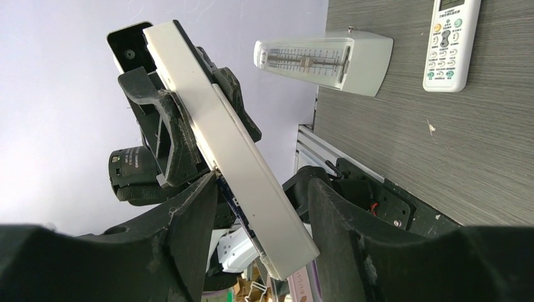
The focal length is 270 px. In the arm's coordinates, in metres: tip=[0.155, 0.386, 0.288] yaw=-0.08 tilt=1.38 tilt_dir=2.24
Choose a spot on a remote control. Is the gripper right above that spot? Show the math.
Remote control: at (454, 15)
Spot straight below the gripper: right of the image
Gap right in the image: about -0.097 m
Gap up in the image: about 0.155 m
Image right, in the arm's axes = (cos(yaw), sin(yaw)) = (cos(-0.08), sin(-0.08)) = (0.997, -0.080)
Image up, in the arm's axes = (-sin(yaw), cos(yaw)) = (0.080, 0.997)
Move = gap right * image right + gap up * image up = -0.097 * (0.997, -0.080) + 0.155 * (0.080, 0.997) = (-0.084, 0.162) m
Goal = tip + move = (0.155, 0.386) + (-0.084, 0.162) = (0.071, 0.548) m
Distance to move = sqrt((-0.084)^2 + 0.162^2) = 0.182 m
Lined up (within 0.02 m)? 0.182 >= 0.02, so no
